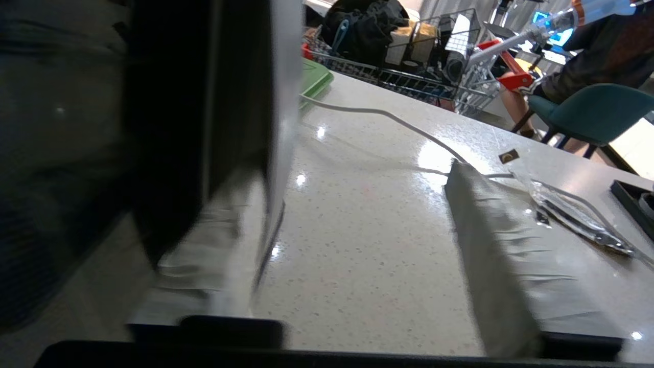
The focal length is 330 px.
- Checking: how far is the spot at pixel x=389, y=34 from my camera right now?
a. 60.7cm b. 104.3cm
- b
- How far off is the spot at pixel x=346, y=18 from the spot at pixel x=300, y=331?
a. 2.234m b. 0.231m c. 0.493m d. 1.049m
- d
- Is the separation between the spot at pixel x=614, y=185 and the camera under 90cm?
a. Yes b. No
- a
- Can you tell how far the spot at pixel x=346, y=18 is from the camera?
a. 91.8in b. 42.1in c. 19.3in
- b
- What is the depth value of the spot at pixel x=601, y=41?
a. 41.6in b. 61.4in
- b
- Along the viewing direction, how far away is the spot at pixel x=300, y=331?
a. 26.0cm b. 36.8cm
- a
